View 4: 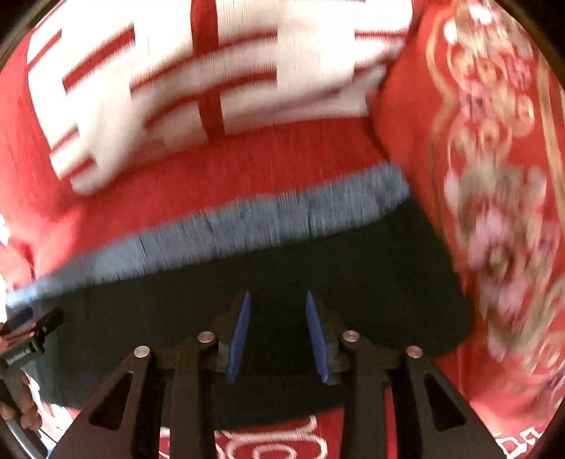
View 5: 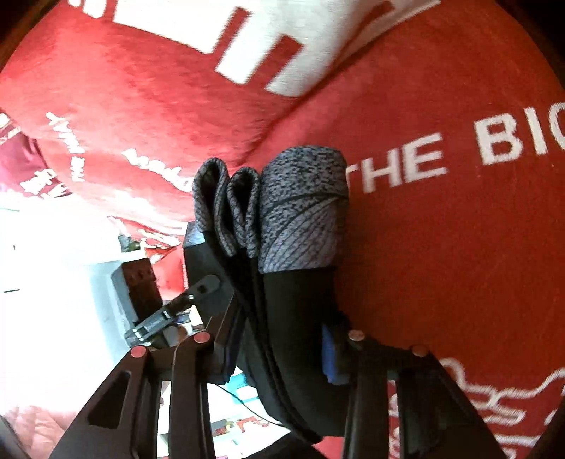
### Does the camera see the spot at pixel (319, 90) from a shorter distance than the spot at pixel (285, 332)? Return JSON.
{"answer": false}

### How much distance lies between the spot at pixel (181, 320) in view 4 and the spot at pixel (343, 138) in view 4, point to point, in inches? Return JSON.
{"answer_in": 8.5}

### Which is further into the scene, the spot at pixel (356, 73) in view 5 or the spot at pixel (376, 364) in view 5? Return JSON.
{"answer": "spot at pixel (356, 73) in view 5"}

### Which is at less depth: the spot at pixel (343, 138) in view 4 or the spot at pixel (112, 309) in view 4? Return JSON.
{"answer": "spot at pixel (112, 309) in view 4"}

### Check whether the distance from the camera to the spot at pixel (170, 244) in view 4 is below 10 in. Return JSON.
{"answer": true}

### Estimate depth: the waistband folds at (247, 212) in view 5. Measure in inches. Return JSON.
{"answer_in": 4.2}

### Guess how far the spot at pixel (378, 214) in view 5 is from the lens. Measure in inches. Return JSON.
{"answer_in": 4.5}

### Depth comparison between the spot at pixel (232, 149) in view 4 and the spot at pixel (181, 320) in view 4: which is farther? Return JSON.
{"answer": "spot at pixel (232, 149) in view 4"}

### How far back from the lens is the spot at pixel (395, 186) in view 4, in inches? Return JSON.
{"answer_in": 6.0}

